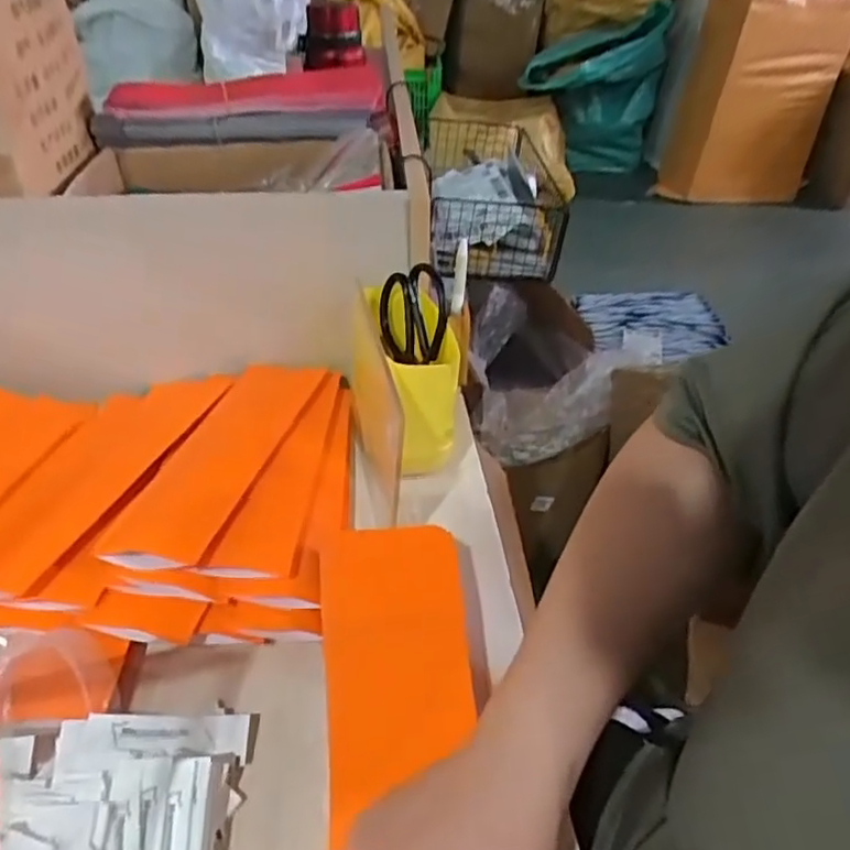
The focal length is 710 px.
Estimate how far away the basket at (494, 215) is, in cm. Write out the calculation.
Edge pixels: (498, 122), (498, 279)
Physical size ≈ 19.1 cm
Apparent size = 279 - 122 = 157 px
Distance = focal length · physical size / apparent size = 710 · 19.1 / 157 = 86.4 cm
